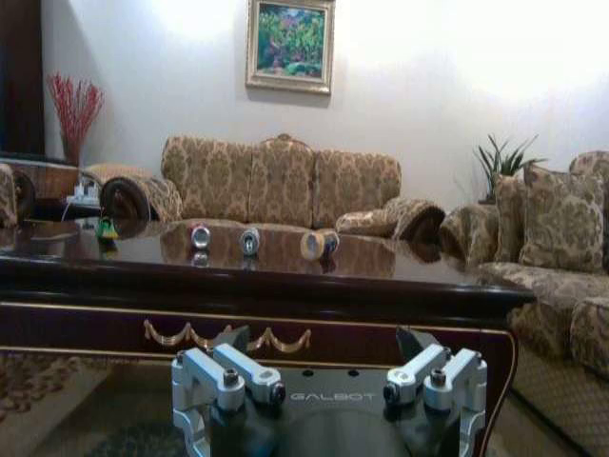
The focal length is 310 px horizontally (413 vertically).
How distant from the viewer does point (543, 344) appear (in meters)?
1.249

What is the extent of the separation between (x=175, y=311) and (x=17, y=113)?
108.41 inches

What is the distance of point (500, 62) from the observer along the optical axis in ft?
9.838

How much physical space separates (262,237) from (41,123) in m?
2.699

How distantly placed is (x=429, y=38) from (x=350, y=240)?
2.207 metres

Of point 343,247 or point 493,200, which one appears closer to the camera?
point 343,247

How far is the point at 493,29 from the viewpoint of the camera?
2.970 m

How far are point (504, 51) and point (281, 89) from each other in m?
2.195

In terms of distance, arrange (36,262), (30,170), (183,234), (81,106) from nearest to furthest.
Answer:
(36,262) < (183,234) < (30,170) < (81,106)

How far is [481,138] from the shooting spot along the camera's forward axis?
3.044 m

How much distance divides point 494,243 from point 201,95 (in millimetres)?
2537

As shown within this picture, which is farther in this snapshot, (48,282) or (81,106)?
(81,106)

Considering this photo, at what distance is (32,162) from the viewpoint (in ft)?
6.734

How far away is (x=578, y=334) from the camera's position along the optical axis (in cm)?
110.6

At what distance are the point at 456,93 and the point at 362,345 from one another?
276.5cm

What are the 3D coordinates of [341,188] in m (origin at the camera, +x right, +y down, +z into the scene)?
(0.287, -0.280, 2.643)

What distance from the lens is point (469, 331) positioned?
2.970 feet

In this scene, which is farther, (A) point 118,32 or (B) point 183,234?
(A) point 118,32

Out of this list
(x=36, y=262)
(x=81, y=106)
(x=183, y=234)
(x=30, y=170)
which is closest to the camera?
(x=36, y=262)

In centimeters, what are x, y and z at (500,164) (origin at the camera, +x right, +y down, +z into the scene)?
(178.0, -47.4, 284.0)

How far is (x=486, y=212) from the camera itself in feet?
5.926

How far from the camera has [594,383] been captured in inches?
42.21

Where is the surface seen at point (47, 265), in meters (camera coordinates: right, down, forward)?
(-0.681, 0.064, 0.802)
